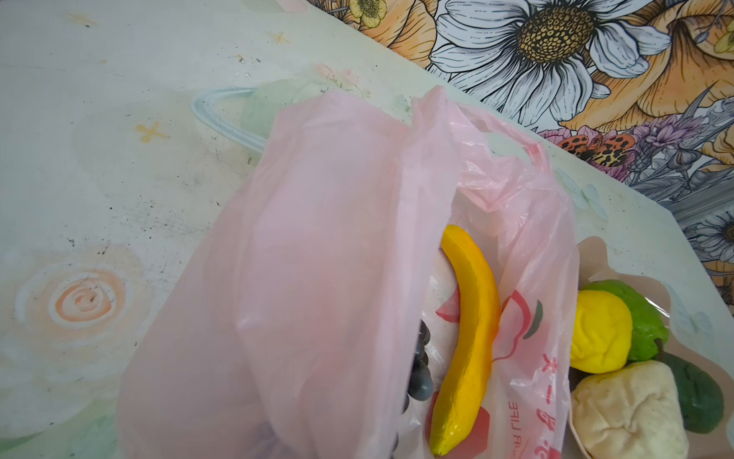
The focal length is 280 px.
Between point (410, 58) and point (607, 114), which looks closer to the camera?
point (410, 58)

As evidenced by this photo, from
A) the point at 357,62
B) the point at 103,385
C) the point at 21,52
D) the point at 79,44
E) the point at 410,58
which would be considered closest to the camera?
the point at 103,385

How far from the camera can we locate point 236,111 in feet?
0.902

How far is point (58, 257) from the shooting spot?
6.42 inches

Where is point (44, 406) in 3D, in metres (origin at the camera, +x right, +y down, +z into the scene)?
(-0.166, 0.085, 0.135)

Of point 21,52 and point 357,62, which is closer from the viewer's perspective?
point 21,52

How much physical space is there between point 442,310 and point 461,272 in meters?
0.041

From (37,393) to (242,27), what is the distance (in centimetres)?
37.3

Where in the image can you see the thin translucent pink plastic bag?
(329,290)

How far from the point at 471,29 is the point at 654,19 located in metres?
0.250

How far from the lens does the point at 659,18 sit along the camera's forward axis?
0.426 meters

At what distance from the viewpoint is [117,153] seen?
0.206m

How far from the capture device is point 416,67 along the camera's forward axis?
486 millimetres

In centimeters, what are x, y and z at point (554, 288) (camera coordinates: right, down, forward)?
(14.8, 4.4, 23.3)

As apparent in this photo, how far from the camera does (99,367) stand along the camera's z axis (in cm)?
15.1

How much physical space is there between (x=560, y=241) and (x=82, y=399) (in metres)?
0.343

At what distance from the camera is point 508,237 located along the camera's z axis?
279 millimetres

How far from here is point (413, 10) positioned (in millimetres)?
436
